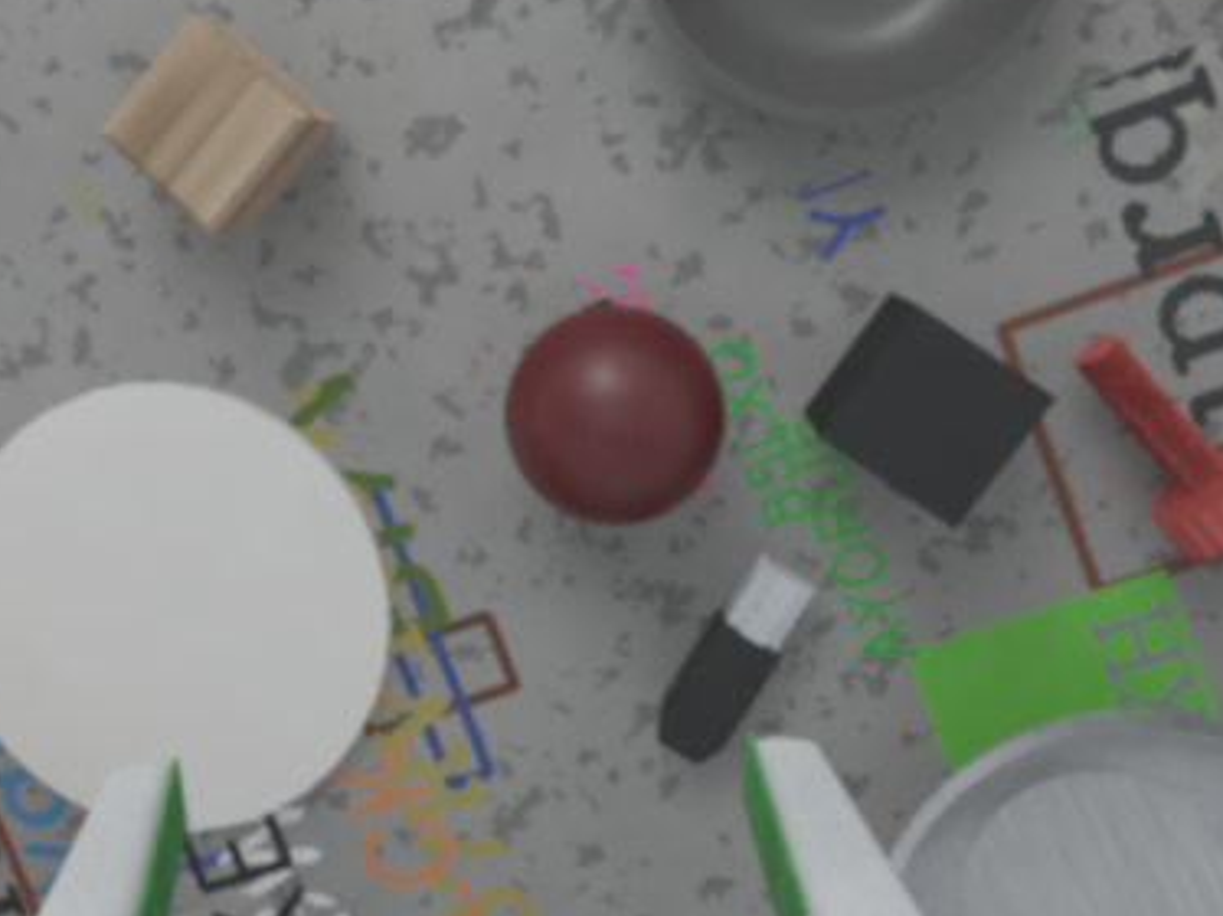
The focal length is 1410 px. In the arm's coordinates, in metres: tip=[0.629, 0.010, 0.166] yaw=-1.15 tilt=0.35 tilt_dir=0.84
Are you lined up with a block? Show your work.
Block: at (927, 410)
Spot straight below the gripper: (546, 516)
Error right in the picture ≈ 0.073 m
Error up in the picture ≈ 0.026 m
Picture right, in the arm's axes = (cos(yaw), sin(yaw)) = (cos(-1.15), sin(-1.15)) = (0.408, -0.913)
Picture up, in the arm's axes = (-sin(yaw), cos(yaw)) = (0.913, 0.408)
Move = error right · picture right + error up · picture up = 0.073 · (0.408, -0.913) + 0.026 · (0.913, 0.408) = (0.054, -0.056) m
New position = tip + move = (0.629, 0.010) + (0.054, -0.056) = (0.683, -0.046) m
Distance to move = √(0.054² + (-0.056)²) = 0.078 m
Lined up (within 0.02 m)? 0.078 ≥ 0.02, so no
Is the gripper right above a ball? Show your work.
Ball: at (616, 417)
Spot straight below the gripper: (546, 516)
Error right in the picture ≈ 0.017 m
Error up in the picture ≈ 0.028 m
Picture right, in the arm's axes = (cos(yaw), sin(yaw)) = (cos(-1.15), sin(-1.15)) = (0.408, -0.913)
Picture up, in the arm's axes = (-sin(yaw), cos(yaw)) = (0.913, 0.408)
Move = error right · picture right + error up · picture up = 0.017 · (0.408, -0.913) + 0.028 · (0.913, 0.408) = (0.033, -0.004) m
New position = tip + move = (0.629, 0.010) + (0.033, -0.004) = (0.662, 0.006) m
Distance to move = √(0.033² + (-0.004)²) = 0.033 m
Lined up (within 0.02 m)? 0.033 ≥ 0.02, so no
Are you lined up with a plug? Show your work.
Plug: at (730, 662)
Spot straight below the gripper: (546, 516)
Error right in the picture ≈ 0.037 m
Error up in the picture ≈ -0.028 m
Picture right, in the arm's axes = (cos(yaw), sin(yaw)) = (cos(-1.15), sin(-1.15)) = (0.408, -0.913)
Picture up, in the arm's axes = (-sin(yaw), cos(yaw)) = (0.913, 0.408)
Move = error right · picture right + error up · picture up = 0.037 · (0.408, -0.913) + (-0.028) · (0.913, 0.408) = (-0.010, -0.045) m
New position = tip + move = (0.629, 0.010) + (-0.010, -0.045) = (0.619, -0.035) m
Distance to move = √((-0.010)² + (-0.045)²) = 0.046 m
Lined up (within 0.02 m)? 0.046 ≥ 0.02, so no
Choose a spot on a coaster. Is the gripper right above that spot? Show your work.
Coaster: at (171, 600)
Spot straight below the gripper: (546, 516)
Error right in the picture ≈ -0.082 m
Error up in the picture ≈ -0.018 m
Picture right, in the arm's axes = (cos(yaw), sin(yaw)) = (cos(-1.15), sin(-1.15)) = (0.408, -0.913)
Picture up, in the arm's axes = (-sin(yaw), cos(yaw)) = (0.913, 0.408)
Move = error right · picture right + error up · picture up = -0.082 · (0.408, -0.913) + (-0.018) · (0.913, 0.408) = (-0.050, 0.068) m
New position = tip + move = (0.629, 0.010) + (-0.050, 0.068) = (0.579, 0.078) m
Distance to move = √((-0.050)² + 0.068²) = 0.084 m
Lined up (within 0.02 m)? 0.084 ≥ 0.02, so no
